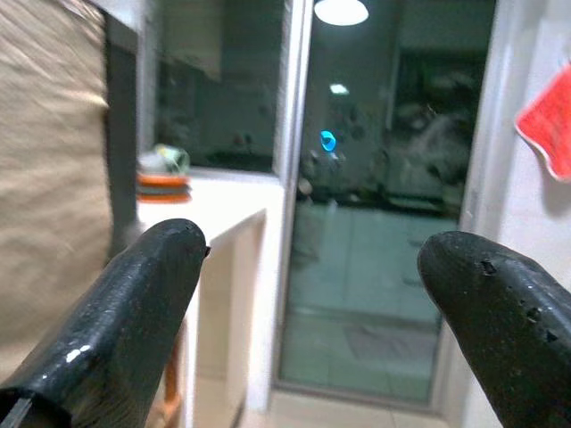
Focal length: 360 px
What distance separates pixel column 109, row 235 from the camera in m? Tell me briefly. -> 0.448 m, roughly.
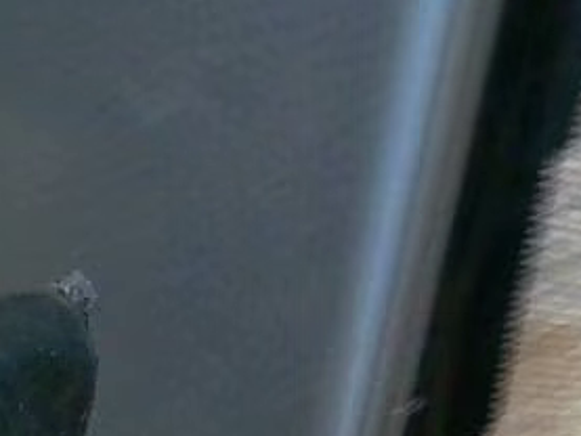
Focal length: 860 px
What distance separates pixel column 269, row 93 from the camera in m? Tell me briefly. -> 0.121 m, roughly.
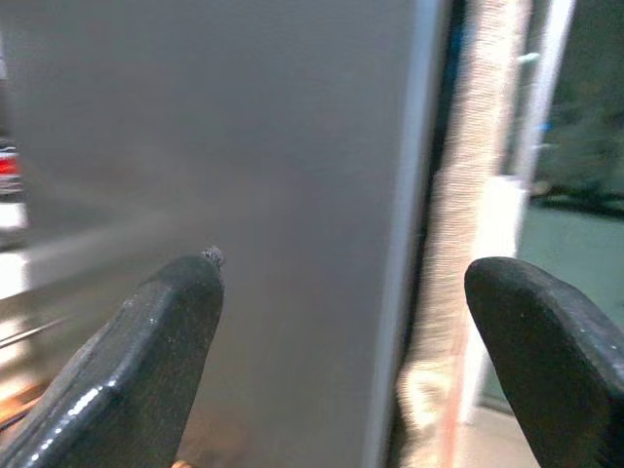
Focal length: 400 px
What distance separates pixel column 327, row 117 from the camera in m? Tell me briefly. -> 0.240 m, roughly.
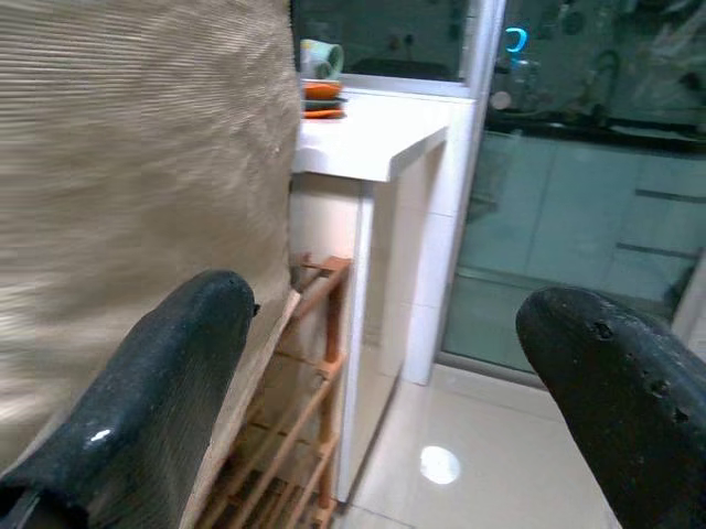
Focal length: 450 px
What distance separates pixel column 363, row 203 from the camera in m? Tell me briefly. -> 0.620 m, roughly.
